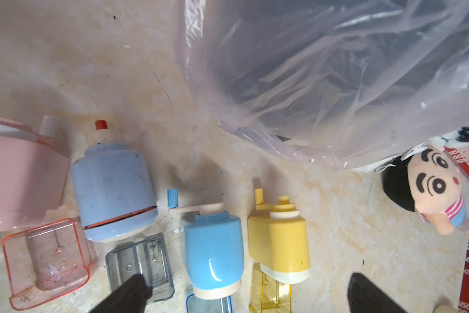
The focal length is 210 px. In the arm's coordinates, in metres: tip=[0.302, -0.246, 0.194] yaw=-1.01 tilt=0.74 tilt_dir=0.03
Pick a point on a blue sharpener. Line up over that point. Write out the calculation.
Blue sharpener: at (213, 253)
Where the gripper would land: (196, 242)
Gap right in the image ≈ 0.015 m
Gap up in the image ≈ -0.008 m
Image right, in the arm's axes = (cos(yaw), sin(yaw)) = (cos(-1.01), sin(-1.01)) = (0.532, -0.847)
Image up, in the arm's axes = (-sin(yaw), cos(yaw)) = (0.847, 0.532)
Move = gap right × image right + gap up × image up = 0.015 × (0.532, -0.847) + (-0.008) × (0.847, 0.532) = (0.001, -0.017) m
New position = tip + move = (0.302, -0.246) + (0.001, -0.017) = (0.303, -0.263) m
Length of the move = √(0.001² + (-0.017)²) = 0.017 m
Lined up before moving (within 0.02 m)? 0.017 < 0.02, so yes
